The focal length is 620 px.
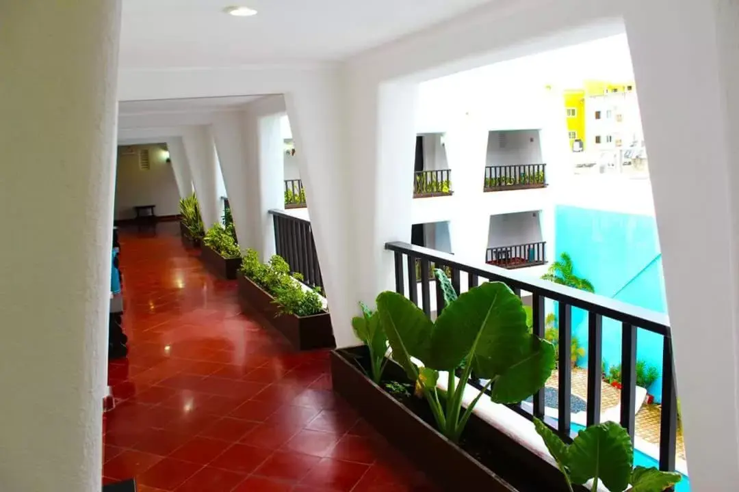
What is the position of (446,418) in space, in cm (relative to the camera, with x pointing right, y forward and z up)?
(44, 350, -98)

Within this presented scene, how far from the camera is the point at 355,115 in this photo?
15.6ft

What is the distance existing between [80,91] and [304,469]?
2.90 m

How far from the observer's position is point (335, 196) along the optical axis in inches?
195

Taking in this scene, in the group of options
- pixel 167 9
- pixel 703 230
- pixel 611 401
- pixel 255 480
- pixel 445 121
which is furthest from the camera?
pixel 445 121

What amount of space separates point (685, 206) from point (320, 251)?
3339 millimetres

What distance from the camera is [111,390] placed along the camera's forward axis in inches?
194

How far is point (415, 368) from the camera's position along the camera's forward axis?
362 centimetres

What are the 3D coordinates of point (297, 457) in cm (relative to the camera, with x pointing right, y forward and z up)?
(-44, 376, -129)

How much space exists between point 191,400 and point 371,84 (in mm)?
2751

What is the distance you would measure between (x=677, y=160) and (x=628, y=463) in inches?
45.7

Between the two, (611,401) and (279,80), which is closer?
(279,80)

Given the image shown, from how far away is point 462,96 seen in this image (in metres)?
14.9

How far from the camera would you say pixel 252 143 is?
8336 mm

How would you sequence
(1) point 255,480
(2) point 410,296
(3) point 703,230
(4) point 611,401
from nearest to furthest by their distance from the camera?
1. (3) point 703,230
2. (1) point 255,480
3. (2) point 410,296
4. (4) point 611,401

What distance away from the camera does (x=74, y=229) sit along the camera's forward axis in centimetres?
123

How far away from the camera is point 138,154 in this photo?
2108cm

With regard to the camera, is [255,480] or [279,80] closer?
[255,480]

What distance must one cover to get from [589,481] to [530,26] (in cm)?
212

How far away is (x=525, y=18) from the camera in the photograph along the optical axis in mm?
2861

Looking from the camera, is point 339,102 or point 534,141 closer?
point 339,102

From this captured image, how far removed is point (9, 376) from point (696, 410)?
7.15 feet

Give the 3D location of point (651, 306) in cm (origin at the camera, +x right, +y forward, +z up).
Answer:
(619, 1349, -133)
